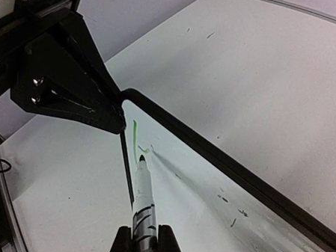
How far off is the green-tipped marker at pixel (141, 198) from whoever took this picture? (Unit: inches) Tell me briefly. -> Maybe 4.3in.
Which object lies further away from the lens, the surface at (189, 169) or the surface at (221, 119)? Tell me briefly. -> The surface at (221, 119) is further.
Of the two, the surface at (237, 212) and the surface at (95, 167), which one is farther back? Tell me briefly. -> The surface at (95, 167), by depth.
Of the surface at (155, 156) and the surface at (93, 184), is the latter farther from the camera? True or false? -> True.
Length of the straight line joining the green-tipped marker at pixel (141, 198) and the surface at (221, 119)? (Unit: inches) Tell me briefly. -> About 11.5in.
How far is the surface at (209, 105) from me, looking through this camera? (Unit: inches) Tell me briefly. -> Depth: 16.1in.
